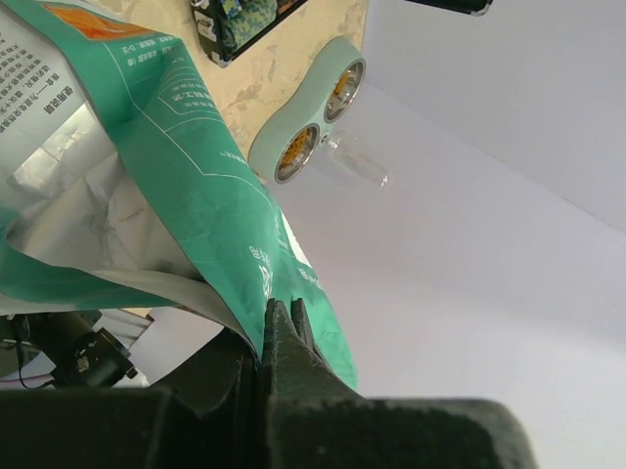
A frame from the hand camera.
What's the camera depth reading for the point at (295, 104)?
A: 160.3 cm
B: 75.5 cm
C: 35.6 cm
B: 75.5 cm
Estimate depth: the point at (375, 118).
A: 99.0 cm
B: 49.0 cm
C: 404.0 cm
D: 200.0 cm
A: 99.0 cm
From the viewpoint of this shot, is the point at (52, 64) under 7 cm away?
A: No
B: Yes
A: No
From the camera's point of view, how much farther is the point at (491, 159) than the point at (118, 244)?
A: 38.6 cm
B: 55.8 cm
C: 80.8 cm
C: 80.8 cm
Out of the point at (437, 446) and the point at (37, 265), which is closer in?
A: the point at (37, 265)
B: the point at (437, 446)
B: the point at (437, 446)
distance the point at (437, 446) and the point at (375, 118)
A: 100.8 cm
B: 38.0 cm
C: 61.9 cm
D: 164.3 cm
A: 100.8 cm
